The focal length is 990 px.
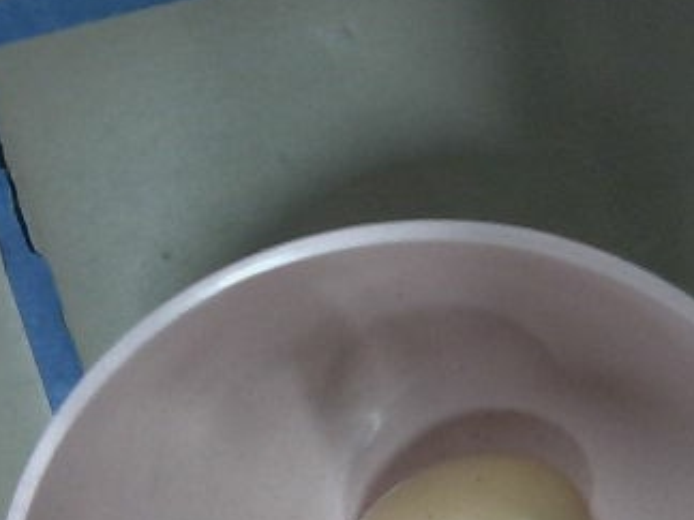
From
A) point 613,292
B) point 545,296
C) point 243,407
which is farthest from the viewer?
point 243,407

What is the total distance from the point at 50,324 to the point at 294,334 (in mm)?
58

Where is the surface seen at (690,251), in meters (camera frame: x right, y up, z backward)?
(0.079, 0.002, -0.223)

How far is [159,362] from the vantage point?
0.195 meters

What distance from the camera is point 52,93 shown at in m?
0.225

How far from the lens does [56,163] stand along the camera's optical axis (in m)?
0.227

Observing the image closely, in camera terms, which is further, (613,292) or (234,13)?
(234,13)

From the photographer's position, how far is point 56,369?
23.4cm

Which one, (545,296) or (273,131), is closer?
(545,296)

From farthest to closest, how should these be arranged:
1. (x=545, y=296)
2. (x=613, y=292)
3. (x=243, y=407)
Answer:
(x=243, y=407)
(x=545, y=296)
(x=613, y=292)

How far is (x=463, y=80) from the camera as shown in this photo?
0.220 metres

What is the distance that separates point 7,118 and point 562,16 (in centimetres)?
12.3

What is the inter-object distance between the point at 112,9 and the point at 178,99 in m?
0.023

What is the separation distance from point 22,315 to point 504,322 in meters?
0.109

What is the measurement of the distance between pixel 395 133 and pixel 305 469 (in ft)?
0.259

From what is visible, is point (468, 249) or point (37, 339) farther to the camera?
point (37, 339)

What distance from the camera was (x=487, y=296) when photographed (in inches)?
8.16

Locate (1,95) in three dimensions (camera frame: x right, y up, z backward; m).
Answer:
(-0.074, 0.035, -0.225)

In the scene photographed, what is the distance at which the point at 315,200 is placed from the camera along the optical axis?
22.5cm

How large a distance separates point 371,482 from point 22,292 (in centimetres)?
9.0

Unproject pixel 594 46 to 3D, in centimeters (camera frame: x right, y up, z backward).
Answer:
(5.4, 4.7, -21.8)

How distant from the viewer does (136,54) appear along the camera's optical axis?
22.2cm

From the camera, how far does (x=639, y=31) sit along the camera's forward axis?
21.7 cm
